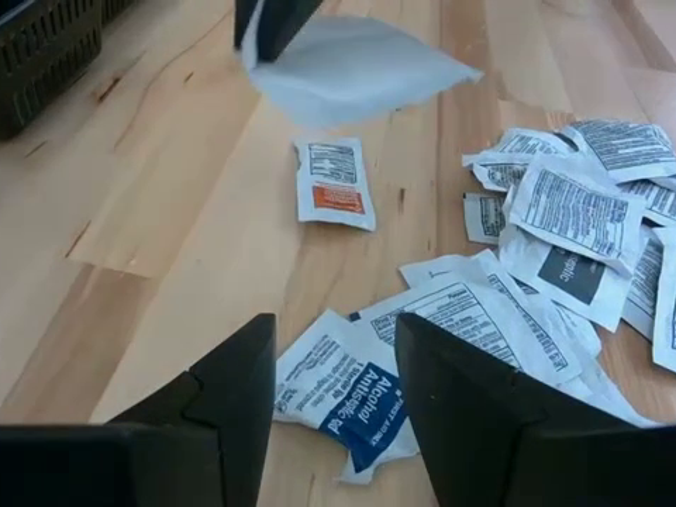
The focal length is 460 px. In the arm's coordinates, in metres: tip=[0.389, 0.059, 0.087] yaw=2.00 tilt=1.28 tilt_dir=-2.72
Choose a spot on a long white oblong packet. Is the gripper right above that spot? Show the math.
Long white oblong packet: at (340, 396)
Where the gripper would land: (330, 419)
Offset right in the picture ≈ 0.003 m
Offset up in the picture ≈ 0.007 m
Picture right, in the arm's axes = (cos(yaw), sin(yaw)) = (cos(2.00), sin(2.00)) = (-0.416, 0.909)
Picture up, in the arm's axes = (-sin(yaw), cos(yaw)) = (-0.909, -0.416)
Move = offset right · picture right + offset up · picture up = 0.003 · (-0.416, 0.909) + 0.007 · (-0.909, -0.416) = (-0.008, 0.000) m
Target = tip + move = (0.389, 0.059) + (-0.008, 0.000) = (0.381, 0.059) m
Length of the move = √((-0.008)² + 0.000²) = 0.008 m
Lined up (within 0.02 m)? 0.008 < 0.02, so yes
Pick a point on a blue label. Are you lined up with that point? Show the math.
Blue label: at (365, 421)
Where the gripper would land: (330, 419)
Offset right in the picture ≈ 0.010 m
Offset up in the picture ≈ 0.000 m
Picture right, in the arm's axes = (cos(yaw), sin(yaw)) = (cos(2.00), sin(2.00)) = (-0.416, 0.909)
Picture up, in the arm's axes = (-sin(yaw), cos(yaw)) = (-0.909, -0.416)
Move = offset right · picture right + offset up · picture up = 0.010 · (-0.416, 0.909) + 0.000 · (-0.909, -0.416) = (-0.004, 0.009) m
Target = tip + move = (0.389, 0.059) + (-0.004, 0.009) = (0.385, 0.068) m
Length of the move = √((-0.004)² + 0.009²) = 0.010 m
Lined up (within 0.02 m)? 0.010 < 0.02, so yes
